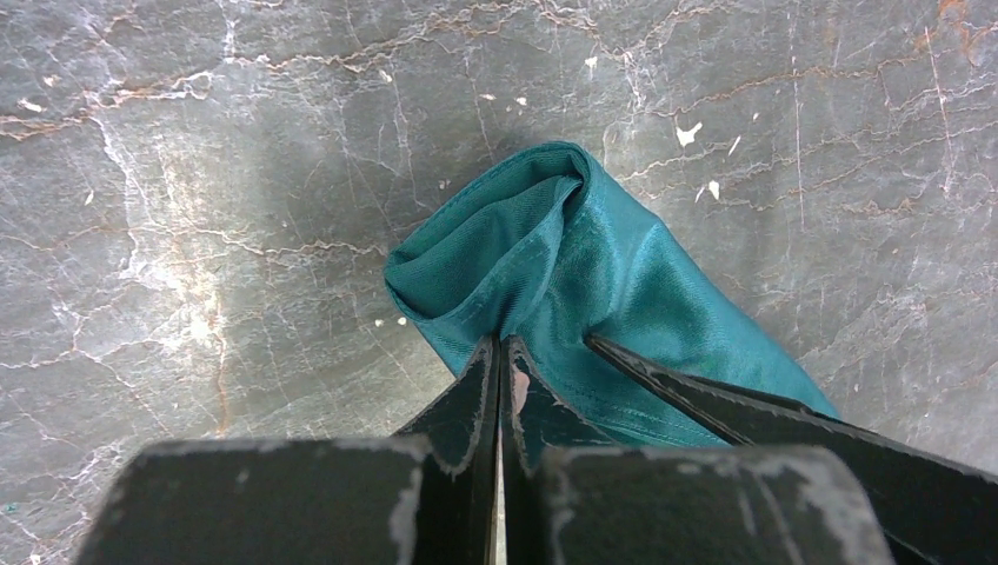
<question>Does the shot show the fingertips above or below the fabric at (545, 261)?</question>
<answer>Below.</answer>
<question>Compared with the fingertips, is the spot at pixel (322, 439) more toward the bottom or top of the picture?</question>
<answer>Bottom.</answer>
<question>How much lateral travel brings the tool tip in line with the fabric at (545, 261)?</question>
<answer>0.5 inches right.</answer>
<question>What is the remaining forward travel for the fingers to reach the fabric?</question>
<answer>0.7 inches.</answer>
